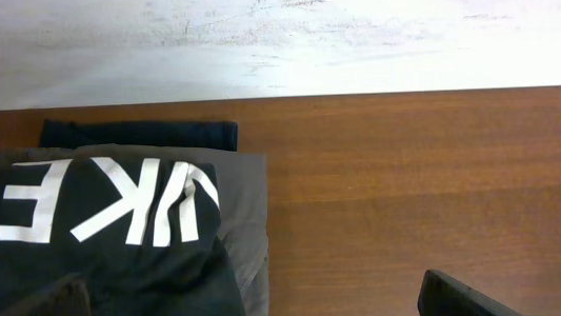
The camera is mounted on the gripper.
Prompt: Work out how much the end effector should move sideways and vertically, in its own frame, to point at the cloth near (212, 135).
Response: Left 56 millimetres; down 79 millimetres.

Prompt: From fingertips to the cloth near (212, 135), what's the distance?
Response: 346 millimetres.

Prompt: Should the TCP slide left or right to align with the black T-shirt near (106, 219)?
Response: Left.

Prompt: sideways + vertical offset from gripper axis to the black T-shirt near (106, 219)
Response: Left 125 millimetres; down 91 millimetres.

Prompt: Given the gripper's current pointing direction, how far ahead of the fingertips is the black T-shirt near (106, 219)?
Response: 165 millimetres.

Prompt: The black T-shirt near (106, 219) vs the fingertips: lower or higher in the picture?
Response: Higher.

